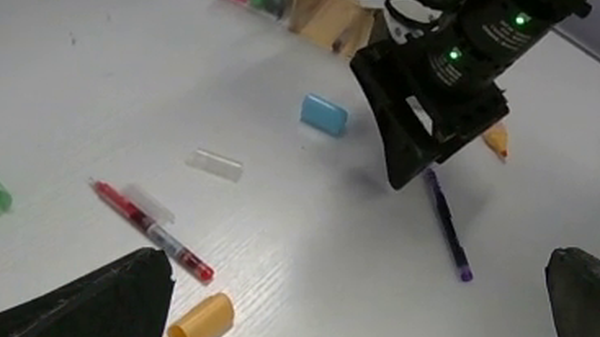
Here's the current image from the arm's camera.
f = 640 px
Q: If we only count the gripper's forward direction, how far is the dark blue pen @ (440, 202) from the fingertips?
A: 264 mm.
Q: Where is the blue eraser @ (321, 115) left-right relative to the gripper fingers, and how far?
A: Left 48 mm.
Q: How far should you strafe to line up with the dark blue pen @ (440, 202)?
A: Right 58 mm.
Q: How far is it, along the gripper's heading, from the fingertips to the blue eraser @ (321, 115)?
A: 333 mm.
